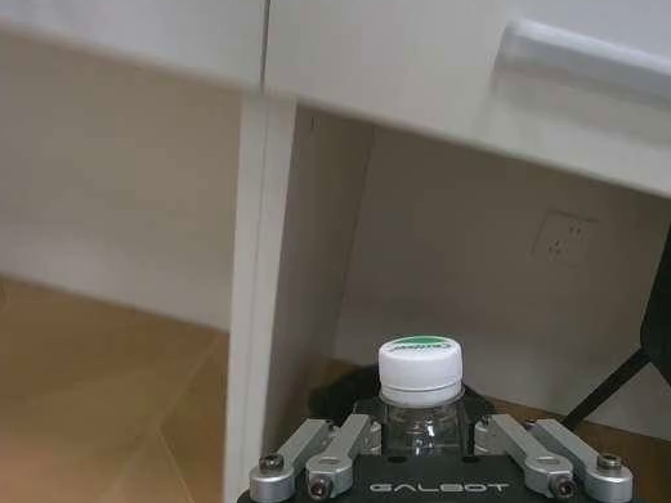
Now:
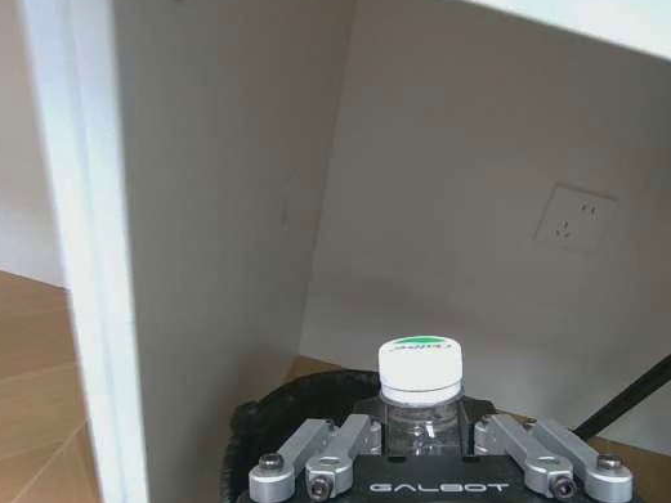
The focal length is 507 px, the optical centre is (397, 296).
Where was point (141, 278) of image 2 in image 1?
[279, 303]
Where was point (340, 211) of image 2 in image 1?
[369, 236]
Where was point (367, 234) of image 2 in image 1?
[392, 254]
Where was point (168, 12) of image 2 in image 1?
[308, 142]
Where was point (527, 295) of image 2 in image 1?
[525, 301]
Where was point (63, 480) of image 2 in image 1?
[152, 463]
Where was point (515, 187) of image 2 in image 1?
[514, 214]
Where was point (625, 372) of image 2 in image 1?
[610, 364]
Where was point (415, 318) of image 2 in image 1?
[431, 323]
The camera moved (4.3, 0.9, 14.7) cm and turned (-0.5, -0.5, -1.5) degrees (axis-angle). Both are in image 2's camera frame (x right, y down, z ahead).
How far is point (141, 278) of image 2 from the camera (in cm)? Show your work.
Same point in image 1: (279, 303)
Lens distortion: small
Without the rotation = (279, 303) rotated by (0.5, 0.5, 1.5) degrees = (284, 296)
Parallax in x = 284 − 141 = 143 px
Pixels from centre = 284 − 397 = -113 px
Depth = (focal length × move right − pixels from centre × move ahead) ÷ parallax = (507 × 4.3 − (-113) × 14.7) ÷ 143 = (2180.1 − (-1661.1)) ÷ 143 = 3841.2 ÷ 143 = 26.9 cm
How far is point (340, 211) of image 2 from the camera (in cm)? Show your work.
Same point in image 1: (369, 236)
Lens distortion: small
Without the rotation = (369, 236) rotated by (0.5, 0.5, 1.5) degrees = (375, 231)
Parallax in x = 375 − 340 = 35 px
Pixels from centre = 375 − 397 = -22 px
Depth = (focal length × move right − pixels from centre × move ahead) ÷ parallax = (507 × 4.3 − (-22) × 14.7) ÷ 35 = (2180.1 − (-323.4)) ÷ 35 = 2503.5 ÷ 35 = 71.5 cm
